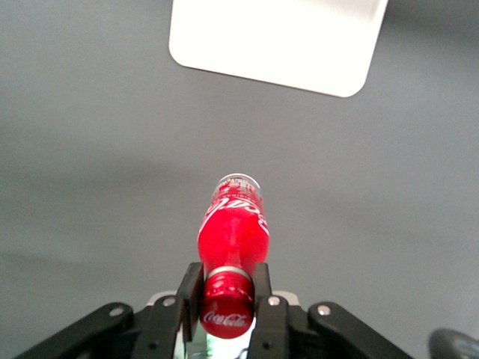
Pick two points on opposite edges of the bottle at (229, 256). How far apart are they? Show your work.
Physical size ≈ 4.2 cm
Endpoints: (199, 256), (266, 256)
Apparent size = 266 − 199 = 67 px
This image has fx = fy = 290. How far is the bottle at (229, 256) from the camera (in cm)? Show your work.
Depth = focal length × physical size / apparent size = 290 × 4.2 / 67 = 18.2 cm
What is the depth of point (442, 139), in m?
0.61
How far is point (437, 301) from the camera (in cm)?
74.8
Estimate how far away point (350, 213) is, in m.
0.66
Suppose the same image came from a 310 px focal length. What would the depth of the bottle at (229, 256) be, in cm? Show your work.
Depth = focal length × physical size / apparent size = 310 × 4.2 / 67 = 19.4 cm
